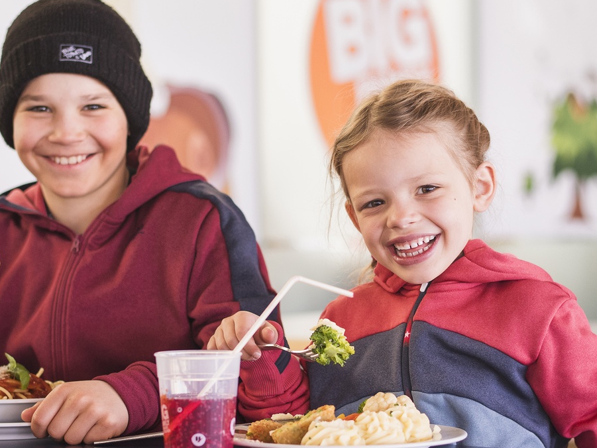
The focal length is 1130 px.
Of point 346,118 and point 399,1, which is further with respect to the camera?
point 399,1

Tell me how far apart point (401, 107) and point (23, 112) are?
1.89 ft

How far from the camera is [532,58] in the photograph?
702cm

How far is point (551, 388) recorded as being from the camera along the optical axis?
4.82 ft

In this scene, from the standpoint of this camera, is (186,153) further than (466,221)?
Yes

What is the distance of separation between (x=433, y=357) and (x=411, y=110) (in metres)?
0.35

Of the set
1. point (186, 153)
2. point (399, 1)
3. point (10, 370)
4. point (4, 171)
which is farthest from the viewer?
point (399, 1)

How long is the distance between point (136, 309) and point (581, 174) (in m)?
6.09

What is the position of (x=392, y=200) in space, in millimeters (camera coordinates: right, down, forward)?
(131, -33, 1574)

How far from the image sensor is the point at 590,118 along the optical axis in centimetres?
741

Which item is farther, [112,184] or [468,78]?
[468,78]

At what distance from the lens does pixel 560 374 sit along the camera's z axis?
4.81 feet

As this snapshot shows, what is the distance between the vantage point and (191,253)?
1.63 m

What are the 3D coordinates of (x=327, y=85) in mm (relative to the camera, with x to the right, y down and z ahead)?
(138, -656, 5367)

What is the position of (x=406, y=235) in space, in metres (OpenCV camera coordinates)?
(0.15, 0.02, 1.55)

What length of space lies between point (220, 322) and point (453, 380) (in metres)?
0.33

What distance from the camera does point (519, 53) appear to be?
22.6 ft

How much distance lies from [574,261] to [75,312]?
612 cm

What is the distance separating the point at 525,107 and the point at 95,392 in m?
5.91

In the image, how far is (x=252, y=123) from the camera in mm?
4868

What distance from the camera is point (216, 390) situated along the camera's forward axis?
3.52 feet

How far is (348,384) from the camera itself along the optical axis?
5.26 feet

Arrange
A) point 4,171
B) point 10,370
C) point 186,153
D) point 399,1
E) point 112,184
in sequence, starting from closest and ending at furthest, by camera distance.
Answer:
point 10,370, point 112,184, point 4,171, point 186,153, point 399,1
